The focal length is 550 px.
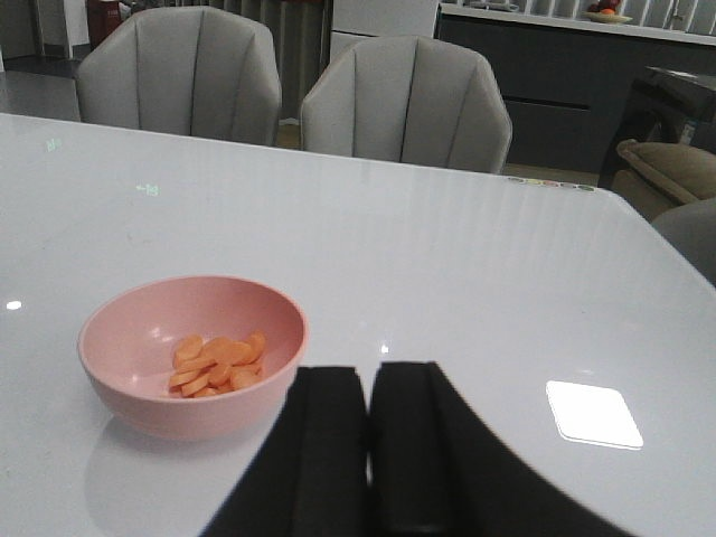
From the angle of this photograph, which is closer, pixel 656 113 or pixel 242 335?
pixel 242 335

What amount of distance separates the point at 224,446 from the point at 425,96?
1091 mm

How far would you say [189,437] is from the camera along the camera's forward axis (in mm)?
305

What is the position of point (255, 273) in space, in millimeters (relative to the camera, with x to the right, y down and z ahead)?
(-95, 17, 527)

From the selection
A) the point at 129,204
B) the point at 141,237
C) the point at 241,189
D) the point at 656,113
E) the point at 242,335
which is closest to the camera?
the point at 242,335

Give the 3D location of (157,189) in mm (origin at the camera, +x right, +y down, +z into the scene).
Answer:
(-247, -83, 693)

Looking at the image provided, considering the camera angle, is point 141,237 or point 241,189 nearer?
point 141,237

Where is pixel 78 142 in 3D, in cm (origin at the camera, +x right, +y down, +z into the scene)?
(-40.8, -16.7, 82.3)

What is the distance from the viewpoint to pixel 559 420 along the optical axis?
0.390 metres

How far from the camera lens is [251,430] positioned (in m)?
0.347

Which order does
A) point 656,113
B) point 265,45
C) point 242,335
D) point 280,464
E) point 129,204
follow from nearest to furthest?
point 280,464
point 242,335
point 129,204
point 265,45
point 656,113

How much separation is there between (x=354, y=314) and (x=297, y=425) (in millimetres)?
384

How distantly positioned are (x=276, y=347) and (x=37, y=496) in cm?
16.1

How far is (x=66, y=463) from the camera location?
12.27 inches

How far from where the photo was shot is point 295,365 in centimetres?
33.0

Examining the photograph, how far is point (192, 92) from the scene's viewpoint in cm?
136.2

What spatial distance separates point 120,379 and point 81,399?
0.108ft

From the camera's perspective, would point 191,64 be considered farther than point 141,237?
Yes

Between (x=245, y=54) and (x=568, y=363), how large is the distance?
1.097 metres

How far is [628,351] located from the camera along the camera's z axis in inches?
18.82

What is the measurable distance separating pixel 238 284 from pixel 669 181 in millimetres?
1306

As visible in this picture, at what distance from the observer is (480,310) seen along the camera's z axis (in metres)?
0.512

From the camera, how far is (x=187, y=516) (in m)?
0.290
